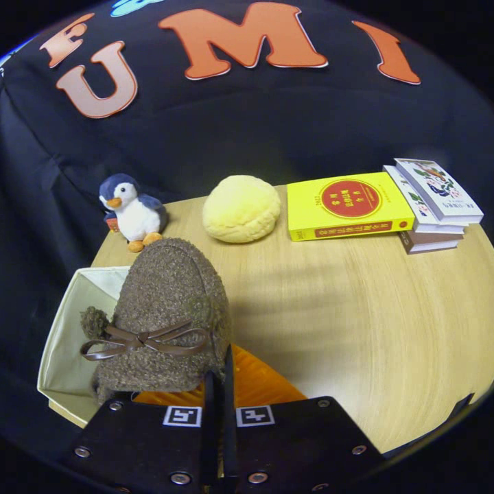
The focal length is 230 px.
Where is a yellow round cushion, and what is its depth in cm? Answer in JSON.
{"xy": [243, 203], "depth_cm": 40.2}
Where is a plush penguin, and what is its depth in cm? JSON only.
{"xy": [139, 210], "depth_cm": 50.1}
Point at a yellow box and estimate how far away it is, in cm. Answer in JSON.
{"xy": [353, 204], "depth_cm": 38.6}
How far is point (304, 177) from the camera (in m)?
0.604
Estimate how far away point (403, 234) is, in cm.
33.9
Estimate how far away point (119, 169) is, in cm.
72.7
